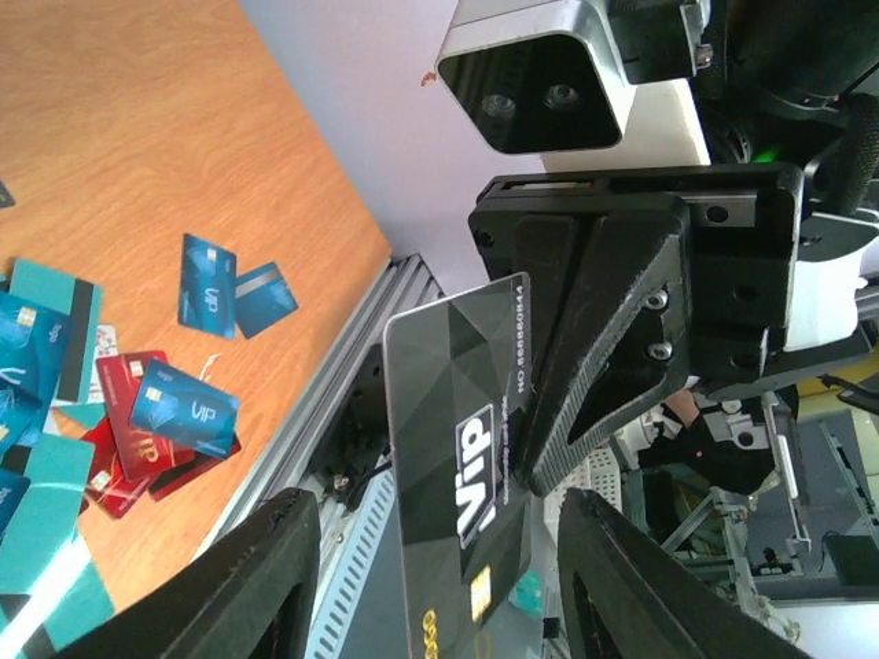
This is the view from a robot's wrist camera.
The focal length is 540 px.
Suppose both were swapped for identical balls at the same spots. Which ball would appear larger, the black VIP card near (459, 350) or the red card near (107, 488)?

the black VIP card

If some code reports x(the black VIP card near (459, 350)) > x(the red card near (107, 488)) for this photo, which way across the image, right or left, does its x-axis run?

right

In 'the black VIP card near (459, 350) is ___ the camera than the blue chip card near (206, 309)', which phrase, farther from or closer to, would make the sentence right?

closer to

If this photo were mirrored top-to-bottom, would the blue chip card near (206, 309) appear on the right or left of the black VIP card near (459, 350)?

left

Which side of the gripper, from the camera's view, would a correct description put the blue chip card near (206, 309) on, left or right?

left

Measuring sideways from the red card near (107, 488), which edge of the frame, right or left, could a ruler reach only in the longest distance?

right

